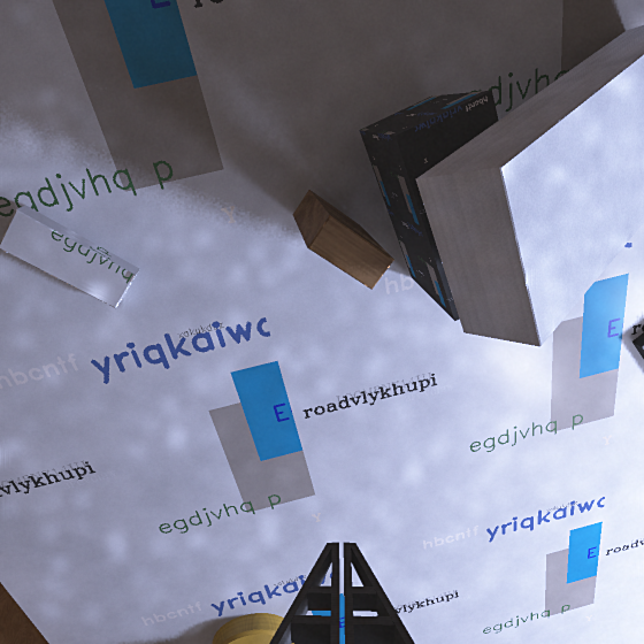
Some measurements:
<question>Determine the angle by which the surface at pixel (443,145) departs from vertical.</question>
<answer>90 degrees</answer>
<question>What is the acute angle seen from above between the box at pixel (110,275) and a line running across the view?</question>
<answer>36 degrees</answer>
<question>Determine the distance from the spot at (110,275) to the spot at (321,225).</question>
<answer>15.3 centimetres</answer>
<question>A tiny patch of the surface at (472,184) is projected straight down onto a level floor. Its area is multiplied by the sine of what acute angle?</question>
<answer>31 degrees</answer>
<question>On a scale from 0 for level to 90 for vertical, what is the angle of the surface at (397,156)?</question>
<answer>89 degrees</answer>
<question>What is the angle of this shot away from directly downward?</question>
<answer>26 degrees</answer>
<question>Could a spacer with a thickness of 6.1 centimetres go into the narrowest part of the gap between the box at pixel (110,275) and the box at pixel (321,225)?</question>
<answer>yes</answer>
